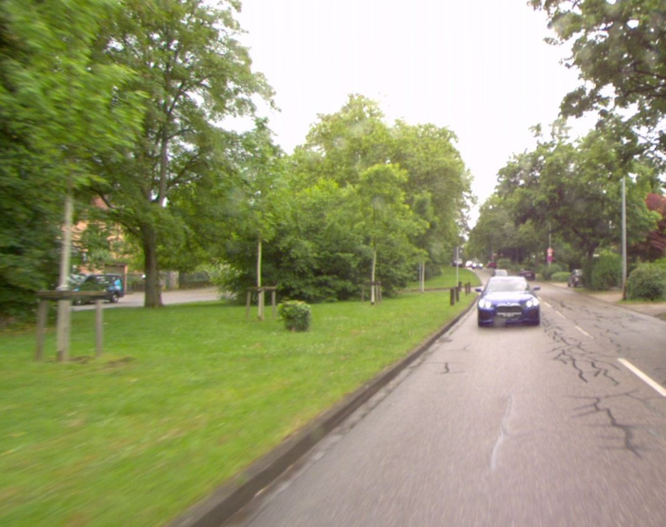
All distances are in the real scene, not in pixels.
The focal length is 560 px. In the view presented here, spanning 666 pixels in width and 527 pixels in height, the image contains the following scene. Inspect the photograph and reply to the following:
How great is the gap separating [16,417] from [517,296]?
1274cm

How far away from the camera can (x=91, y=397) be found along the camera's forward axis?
8270 mm

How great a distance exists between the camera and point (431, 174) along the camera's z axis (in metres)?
54.5

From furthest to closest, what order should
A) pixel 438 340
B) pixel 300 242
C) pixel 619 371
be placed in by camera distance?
pixel 300 242 > pixel 438 340 > pixel 619 371

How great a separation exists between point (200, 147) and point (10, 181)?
10879 millimetres

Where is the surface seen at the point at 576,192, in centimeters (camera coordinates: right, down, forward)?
(1561, -466, 3344)

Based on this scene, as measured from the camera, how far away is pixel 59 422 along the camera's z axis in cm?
687

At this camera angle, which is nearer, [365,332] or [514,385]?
[514,385]

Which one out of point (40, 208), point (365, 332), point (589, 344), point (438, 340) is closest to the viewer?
point (589, 344)

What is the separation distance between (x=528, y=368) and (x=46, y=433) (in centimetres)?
657

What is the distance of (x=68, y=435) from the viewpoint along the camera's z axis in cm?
630

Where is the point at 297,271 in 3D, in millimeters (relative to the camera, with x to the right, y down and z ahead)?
(-1320, 412, 30704)

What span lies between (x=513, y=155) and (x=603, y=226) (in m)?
9.49

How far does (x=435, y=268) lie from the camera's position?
210 feet

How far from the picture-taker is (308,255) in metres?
30.5

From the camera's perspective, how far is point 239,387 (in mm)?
8310

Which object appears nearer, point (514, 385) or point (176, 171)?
point (514, 385)

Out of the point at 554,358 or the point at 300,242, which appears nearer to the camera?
the point at 554,358

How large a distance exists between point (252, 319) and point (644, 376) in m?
13.2

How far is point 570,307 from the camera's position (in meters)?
22.7

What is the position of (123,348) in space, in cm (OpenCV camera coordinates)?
(-385, 173, 1314)

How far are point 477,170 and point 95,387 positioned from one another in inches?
1798

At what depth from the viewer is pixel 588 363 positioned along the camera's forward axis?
907cm
